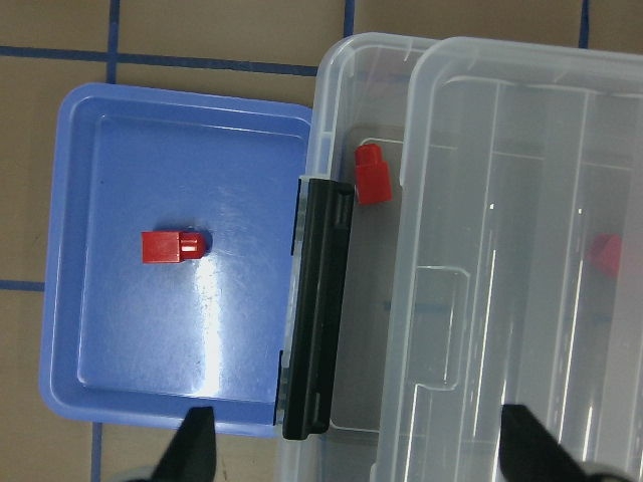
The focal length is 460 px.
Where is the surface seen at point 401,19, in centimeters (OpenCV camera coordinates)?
(7.8, -22.8, 47.9)

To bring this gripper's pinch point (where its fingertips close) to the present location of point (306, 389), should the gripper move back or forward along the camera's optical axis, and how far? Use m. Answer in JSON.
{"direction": "forward", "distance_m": 0.156}

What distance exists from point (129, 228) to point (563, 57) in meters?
0.415

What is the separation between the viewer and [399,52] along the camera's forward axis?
0.315 m

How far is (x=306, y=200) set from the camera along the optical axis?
1.048 ft

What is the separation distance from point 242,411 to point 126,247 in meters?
0.209

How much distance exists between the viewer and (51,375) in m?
0.463

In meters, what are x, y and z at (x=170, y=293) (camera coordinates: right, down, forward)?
(-0.162, 0.056, 0.485)

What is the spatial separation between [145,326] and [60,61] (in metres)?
0.286

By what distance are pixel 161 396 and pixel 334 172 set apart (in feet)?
1.059

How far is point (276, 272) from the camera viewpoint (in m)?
0.487

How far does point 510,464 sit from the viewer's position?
136 mm

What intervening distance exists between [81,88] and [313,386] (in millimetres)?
359

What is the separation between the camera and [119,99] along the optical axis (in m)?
0.450

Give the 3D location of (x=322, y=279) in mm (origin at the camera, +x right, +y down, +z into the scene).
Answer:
(-3, 27, 314)

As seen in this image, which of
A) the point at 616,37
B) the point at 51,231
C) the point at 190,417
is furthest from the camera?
the point at 616,37

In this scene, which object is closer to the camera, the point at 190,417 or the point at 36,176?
the point at 190,417

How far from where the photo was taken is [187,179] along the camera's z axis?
1.576 ft

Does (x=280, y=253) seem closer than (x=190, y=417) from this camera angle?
No

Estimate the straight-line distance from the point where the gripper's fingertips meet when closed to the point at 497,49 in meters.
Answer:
0.259

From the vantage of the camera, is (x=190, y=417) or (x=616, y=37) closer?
(x=190, y=417)

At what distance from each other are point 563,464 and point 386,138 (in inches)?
15.82

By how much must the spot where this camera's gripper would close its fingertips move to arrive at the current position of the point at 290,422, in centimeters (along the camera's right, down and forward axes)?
(-3.6, 6.5, 15.5)

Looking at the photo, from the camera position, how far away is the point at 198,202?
482 millimetres

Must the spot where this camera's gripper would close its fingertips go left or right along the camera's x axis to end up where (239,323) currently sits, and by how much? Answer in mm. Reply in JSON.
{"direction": "left", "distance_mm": 102}

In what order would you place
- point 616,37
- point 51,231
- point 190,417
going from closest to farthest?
point 190,417, point 51,231, point 616,37

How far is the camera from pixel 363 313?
19.19 inches
